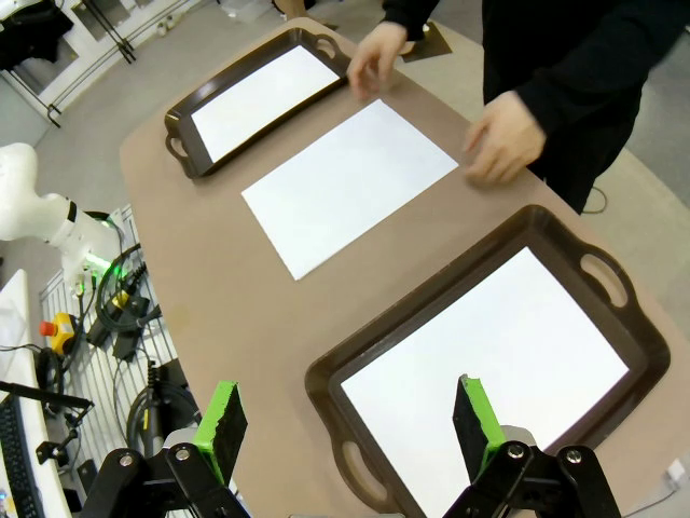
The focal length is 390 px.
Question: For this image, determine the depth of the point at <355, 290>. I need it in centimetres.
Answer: 52.5

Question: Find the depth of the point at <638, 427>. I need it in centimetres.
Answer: 34.9

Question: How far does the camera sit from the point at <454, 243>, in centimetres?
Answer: 51.3

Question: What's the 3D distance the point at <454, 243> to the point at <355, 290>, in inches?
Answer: 5.9

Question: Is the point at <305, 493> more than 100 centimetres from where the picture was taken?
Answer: Nope

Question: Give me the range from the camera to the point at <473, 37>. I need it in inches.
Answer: 76.5

